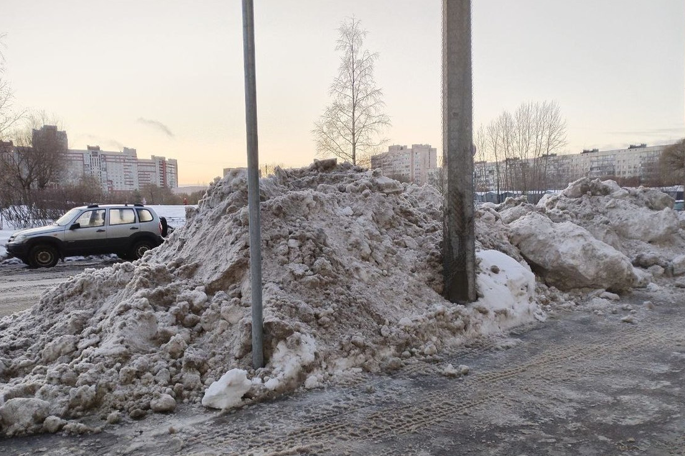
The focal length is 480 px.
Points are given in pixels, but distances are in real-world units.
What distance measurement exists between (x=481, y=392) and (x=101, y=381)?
325 cm

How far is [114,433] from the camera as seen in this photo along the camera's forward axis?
3528 mm

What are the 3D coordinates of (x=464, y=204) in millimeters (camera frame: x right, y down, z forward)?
(1615, -308, 6287)

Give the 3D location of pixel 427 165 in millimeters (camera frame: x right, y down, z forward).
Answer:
(8978, -6581, 50118)

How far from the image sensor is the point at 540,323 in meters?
6.28

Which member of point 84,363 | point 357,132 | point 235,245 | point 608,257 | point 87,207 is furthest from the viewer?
point 357,132

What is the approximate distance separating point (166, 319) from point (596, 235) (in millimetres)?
7879

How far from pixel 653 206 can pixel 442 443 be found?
9.36 m

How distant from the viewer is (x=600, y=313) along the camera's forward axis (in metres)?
6.69

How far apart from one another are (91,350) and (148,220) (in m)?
10.3

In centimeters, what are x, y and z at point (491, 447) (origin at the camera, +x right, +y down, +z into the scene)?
(102, 150, 321)

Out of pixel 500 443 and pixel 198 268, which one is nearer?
pixel 500 443

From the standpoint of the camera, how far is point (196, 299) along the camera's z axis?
196 inches

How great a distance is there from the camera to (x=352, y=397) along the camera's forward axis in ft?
13.3

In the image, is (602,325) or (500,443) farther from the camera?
(602,325)

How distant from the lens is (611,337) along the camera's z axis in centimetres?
564

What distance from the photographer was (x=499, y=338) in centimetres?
564

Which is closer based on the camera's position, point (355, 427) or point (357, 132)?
point (355, 427)

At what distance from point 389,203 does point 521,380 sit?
3469 mm

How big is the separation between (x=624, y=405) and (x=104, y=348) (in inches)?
177

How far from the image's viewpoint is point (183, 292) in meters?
5.14

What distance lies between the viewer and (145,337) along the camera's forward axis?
14.9 ft

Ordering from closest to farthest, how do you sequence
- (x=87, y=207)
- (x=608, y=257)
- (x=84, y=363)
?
(x=84, y=363) < (x=608, y=257) < (x=87, y=207)
